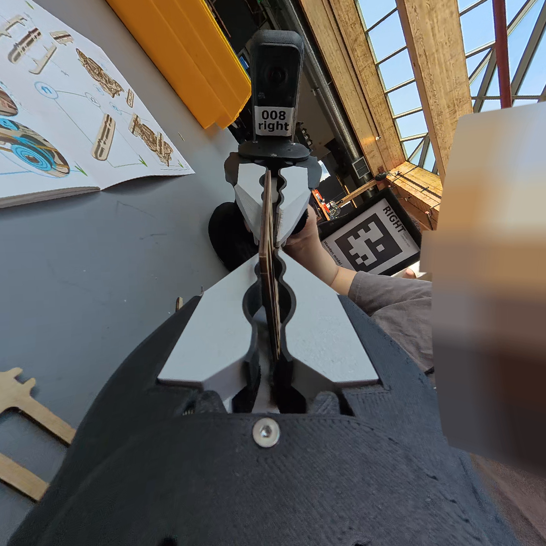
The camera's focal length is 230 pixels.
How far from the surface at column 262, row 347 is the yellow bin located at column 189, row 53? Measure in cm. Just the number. 41.7
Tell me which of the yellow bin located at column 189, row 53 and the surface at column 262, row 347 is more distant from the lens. yellow bin located at column 189, row 53
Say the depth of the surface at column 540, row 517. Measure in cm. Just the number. 19.6
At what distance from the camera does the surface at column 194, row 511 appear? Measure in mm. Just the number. 40
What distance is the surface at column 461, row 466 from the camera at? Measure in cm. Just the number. 4.8
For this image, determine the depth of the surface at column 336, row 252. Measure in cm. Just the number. 77.4
